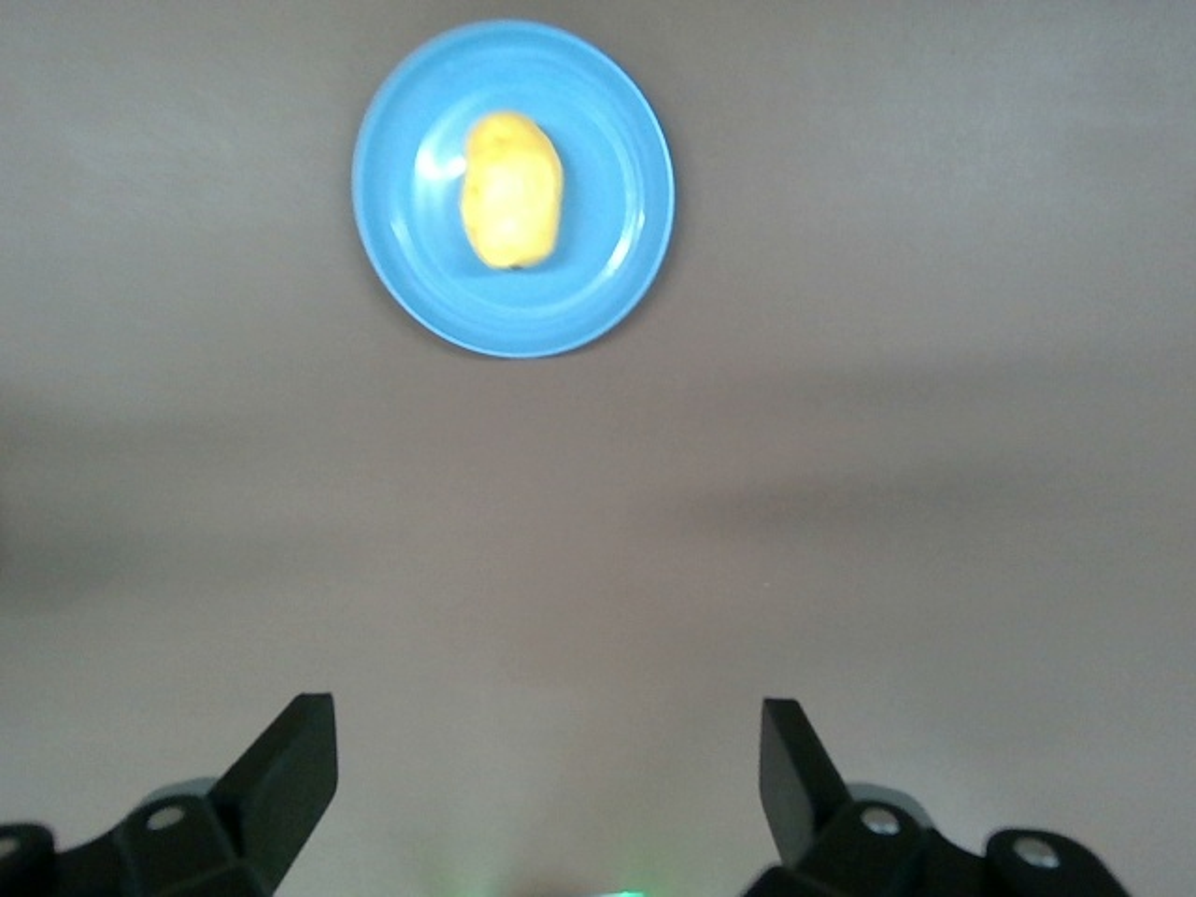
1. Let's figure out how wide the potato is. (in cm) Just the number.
6.1
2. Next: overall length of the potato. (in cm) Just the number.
9.0
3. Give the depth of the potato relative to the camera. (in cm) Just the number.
41.9
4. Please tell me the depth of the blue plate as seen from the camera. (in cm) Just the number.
47.3
